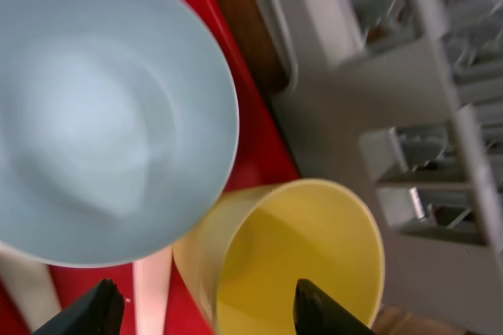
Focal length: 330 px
(1) left or right: gripper position relative to the yellow cup at 298,270 in the image?
A) right B) left
Solution: B
(2) Assuming the fingertips can cover 20 centimeters in a straight line, is the light blue bowl at 78,119 too far for them to reach?
A) Yes B) No
Solution: B
(3) Considering only the image's vertical axis, to reach the light blue bowl at 78,119, which way does the yellow cup at 298,270 need to move?
A) up B) down
Solution: A
(4) If the gripper moves 6.7 centimeters forward, will its fingertips undershoot the yellow cup at 298,270?
A) Yes B) No
Solution: B
